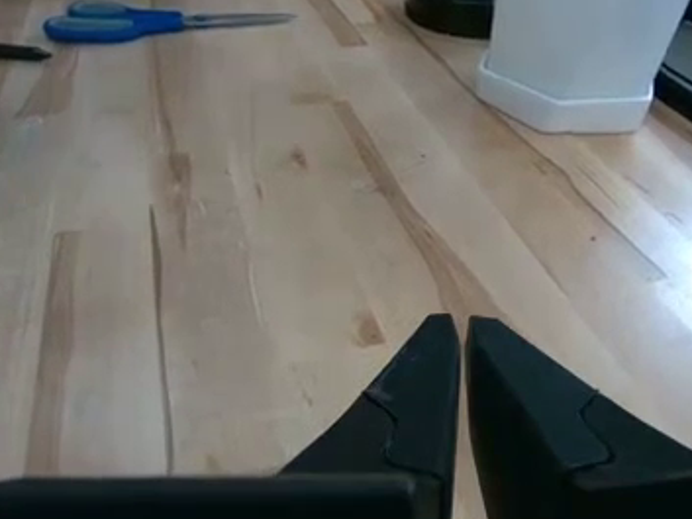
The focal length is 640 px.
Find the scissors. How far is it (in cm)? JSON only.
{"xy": [98, 20], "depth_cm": 49.8}
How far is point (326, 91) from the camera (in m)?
0.447
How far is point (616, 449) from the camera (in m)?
0.062
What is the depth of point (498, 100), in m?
0.438
